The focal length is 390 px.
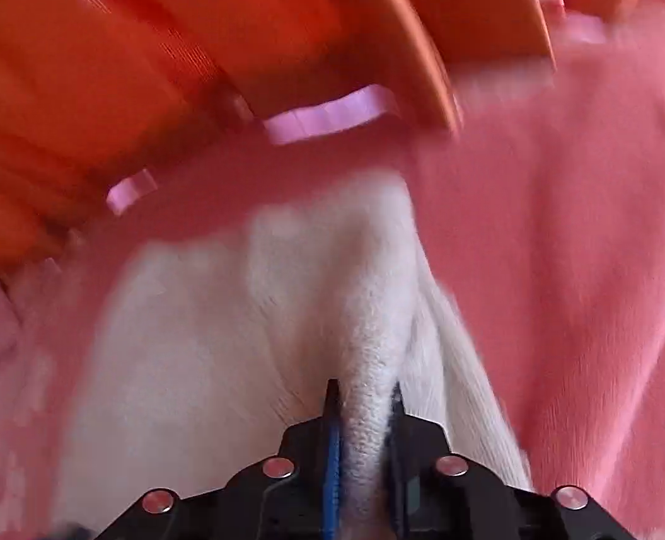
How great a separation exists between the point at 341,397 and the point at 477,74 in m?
0.294

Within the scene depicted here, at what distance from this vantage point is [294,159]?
336 millimetres

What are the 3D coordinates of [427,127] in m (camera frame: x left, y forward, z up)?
(-0.070, 0.277, 0.110)

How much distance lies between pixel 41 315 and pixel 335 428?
573 mm

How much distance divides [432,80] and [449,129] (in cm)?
3.9

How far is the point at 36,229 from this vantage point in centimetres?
45.5

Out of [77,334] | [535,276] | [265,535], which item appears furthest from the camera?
[77,334]

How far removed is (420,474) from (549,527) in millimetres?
31

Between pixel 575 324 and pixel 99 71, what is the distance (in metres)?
0.448

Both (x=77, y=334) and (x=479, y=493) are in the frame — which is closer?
(x=479, y=493)

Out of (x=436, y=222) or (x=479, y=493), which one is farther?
(x=436, y=222)

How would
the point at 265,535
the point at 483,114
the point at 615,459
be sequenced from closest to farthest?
the point at 265,535 → the point at 615,459 → the point at 483,114

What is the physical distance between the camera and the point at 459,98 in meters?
0.276

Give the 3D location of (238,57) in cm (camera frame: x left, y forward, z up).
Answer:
(8.6, 30.1, 18.8)

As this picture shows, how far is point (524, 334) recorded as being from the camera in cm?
16.8

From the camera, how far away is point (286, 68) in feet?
1.018

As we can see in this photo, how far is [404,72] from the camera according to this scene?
256 mm

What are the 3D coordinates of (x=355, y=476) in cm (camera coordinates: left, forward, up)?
(-0.5, 9.1, -5.3)

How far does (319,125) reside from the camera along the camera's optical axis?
34.4 cm

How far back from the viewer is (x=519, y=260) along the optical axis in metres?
0.188

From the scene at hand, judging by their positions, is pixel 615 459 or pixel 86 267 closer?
pixel 615 459

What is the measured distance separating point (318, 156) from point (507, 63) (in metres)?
0.184

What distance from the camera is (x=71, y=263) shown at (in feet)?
1.590
